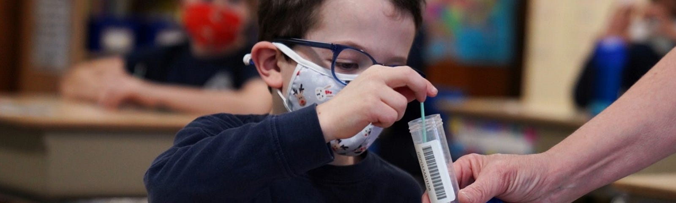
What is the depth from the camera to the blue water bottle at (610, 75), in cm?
351.4
